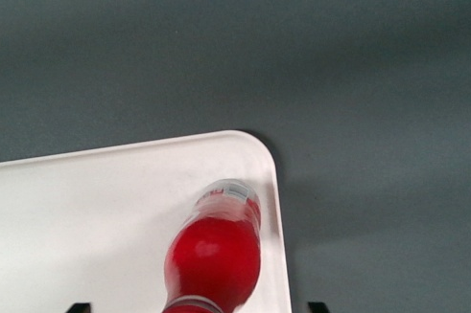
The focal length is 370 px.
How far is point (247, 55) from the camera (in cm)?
27.3
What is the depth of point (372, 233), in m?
0.293
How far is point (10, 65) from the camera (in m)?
0.289
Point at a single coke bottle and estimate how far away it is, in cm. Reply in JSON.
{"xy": [207, 284], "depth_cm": 16.6}
